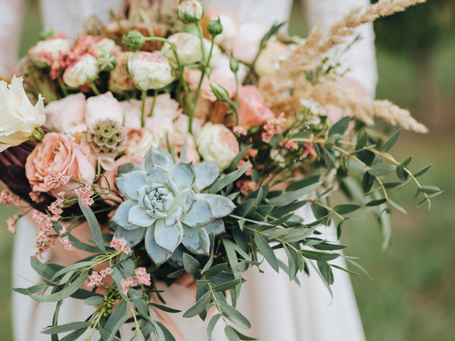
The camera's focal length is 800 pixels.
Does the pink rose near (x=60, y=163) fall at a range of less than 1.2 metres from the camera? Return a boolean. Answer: true
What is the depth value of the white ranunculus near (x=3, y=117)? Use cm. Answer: 72.3
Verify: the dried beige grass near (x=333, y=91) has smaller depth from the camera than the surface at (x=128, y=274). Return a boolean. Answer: false
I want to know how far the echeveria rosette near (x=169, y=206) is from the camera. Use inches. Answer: 27.7
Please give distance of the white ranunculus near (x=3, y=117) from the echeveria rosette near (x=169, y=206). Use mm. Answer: 171
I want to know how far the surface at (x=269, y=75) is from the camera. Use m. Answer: 0.840
